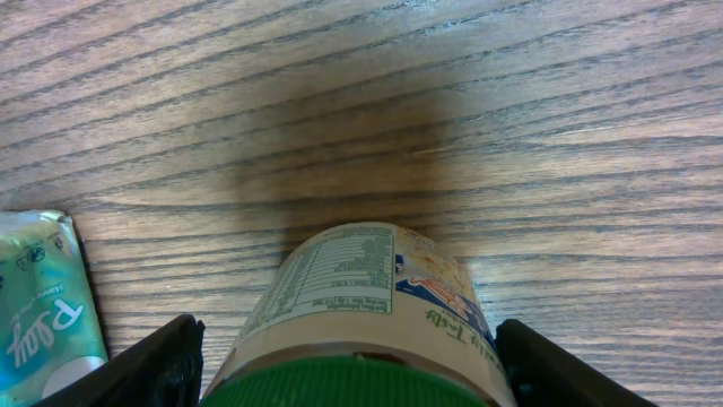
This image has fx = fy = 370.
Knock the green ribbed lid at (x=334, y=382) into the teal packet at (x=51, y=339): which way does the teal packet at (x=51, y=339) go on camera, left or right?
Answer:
left
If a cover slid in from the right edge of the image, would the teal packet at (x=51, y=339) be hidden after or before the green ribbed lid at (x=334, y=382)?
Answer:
after
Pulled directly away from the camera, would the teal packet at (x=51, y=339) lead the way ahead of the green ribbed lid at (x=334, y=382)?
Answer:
yes
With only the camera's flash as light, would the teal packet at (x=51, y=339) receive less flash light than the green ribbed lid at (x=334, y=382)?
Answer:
yes
